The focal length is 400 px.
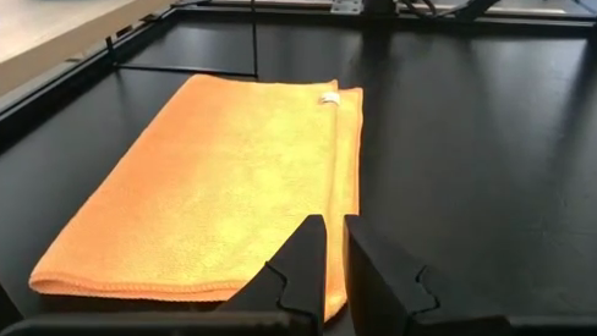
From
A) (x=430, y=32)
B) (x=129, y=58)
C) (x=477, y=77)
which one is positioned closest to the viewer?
(x=477, y=77)

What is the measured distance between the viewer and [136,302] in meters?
0.23

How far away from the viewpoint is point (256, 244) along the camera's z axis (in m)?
0.26

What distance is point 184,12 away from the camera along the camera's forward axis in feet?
2.38

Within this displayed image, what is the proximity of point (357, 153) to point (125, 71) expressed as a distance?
0.35 metres

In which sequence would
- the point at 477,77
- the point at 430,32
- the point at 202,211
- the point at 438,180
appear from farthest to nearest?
the point at 430,32 → the point at 477,77 → the point at 438,180 → the point at 202,211

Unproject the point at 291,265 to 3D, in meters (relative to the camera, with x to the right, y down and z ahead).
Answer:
(-0.001, 0.018, 0.075)

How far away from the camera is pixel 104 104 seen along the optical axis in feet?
1.46

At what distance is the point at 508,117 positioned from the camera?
411 mm

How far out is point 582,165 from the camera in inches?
13.41

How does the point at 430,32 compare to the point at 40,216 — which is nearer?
the point at 40,216

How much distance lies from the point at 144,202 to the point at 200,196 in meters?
0.04

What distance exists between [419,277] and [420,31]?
0.64m

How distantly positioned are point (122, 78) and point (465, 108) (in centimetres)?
41.6

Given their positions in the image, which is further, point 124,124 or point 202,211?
point 124,124

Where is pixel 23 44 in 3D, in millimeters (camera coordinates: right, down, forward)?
(-120, -54, 170)

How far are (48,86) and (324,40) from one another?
37.8 cm

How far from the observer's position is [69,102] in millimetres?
450

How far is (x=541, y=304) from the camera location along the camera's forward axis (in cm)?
23.0

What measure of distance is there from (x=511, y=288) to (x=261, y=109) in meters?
0.28

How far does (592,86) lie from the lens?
1.547 ft

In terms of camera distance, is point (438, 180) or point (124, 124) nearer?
point (438, 180)

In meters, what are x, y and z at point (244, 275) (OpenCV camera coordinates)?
(-0.032, 0.064, 0.236)
